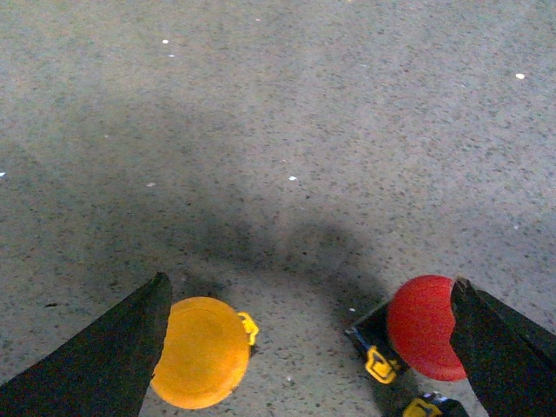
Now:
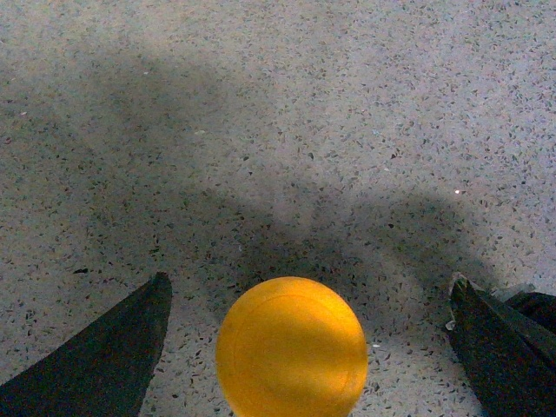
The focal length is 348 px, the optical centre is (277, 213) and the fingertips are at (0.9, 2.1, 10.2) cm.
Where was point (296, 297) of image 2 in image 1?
[200, 310]
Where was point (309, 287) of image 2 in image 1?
[209, 303]
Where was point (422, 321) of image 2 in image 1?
[328, 328]
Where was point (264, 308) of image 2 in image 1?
[178, 319]
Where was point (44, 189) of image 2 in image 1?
[19, 238]
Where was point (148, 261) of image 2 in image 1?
[108, 293]
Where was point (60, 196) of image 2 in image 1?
[33, 243]
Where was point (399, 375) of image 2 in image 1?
[310, 372]
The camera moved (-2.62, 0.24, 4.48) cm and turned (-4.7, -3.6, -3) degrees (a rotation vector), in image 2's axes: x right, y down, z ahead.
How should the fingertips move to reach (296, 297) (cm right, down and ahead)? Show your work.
Same point in image 1: (200, 310)
Lens distortion: small
Corrected for the turn = (200, 310) rotated by (4.7, 3.6, 3) degrees = (220, 275)
Disparity in x = 220 - 296 = -76 px
Pixels from centre = 220 - 277 = -57 px
Depth = (focal length · move right - pixels from centre · move ahead) / disparity = (348 · (-2.62) - (-57) · 4.48) / (-76) = (-911.76 - (-255.36)) / (-76) = -656.4 / (-76) = 8.6 cm
Right of the camera = (x - centre x) · depth / focal length = (296 - 277) · 8.6 / 348 = 0.5 cm
Down from the camera = (y - centre y) · depth / focal length = (297 - 213) · 8.6 / 348 = 2.1 cm
Offset = (right, down, depth) - fingertips = (0.5, 2.1, 8.6) - (0.9, 2.1, 10.2) = (-0.4, 0.0, -1.6) cm
Between the fingers? yes
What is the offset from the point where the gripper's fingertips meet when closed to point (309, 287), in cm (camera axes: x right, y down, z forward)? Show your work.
Same point in image 1: (209, 303)
Lens distortion: small
Corrected for the turn = (209, 303) rotated by (4.7, 3.6, 3) degrees = (229, 269)
Disparity in x = 229 - 309 = -80 px
Pixels from centre = 229 - 277 = -48 px
Depth = (focal length · move right - pixels from centre · move ahead) / disparity = (348 · (-2.62) - (-48) · 4.48) / (-80) = (-911.76 - (-215.04)) / (-80) = -696.72 / (-80) = 8.7 cm
Right of the camera = (x - centre x) · depth / focal length = (309 - 277) · 8.7 / 348 = 0.8 cm
Down from the camera = (y - centre y) · depth / focal length = (287 - 213) · 8.7 / 348 = 1.8 cm
Offset = (right, down, depth) - fingertips = (0.8, 1.8, 8.7) - (0.9, 2.1, 10.2) = (-0.1, -0.3, -1.5) cm
Between the fingers? yes
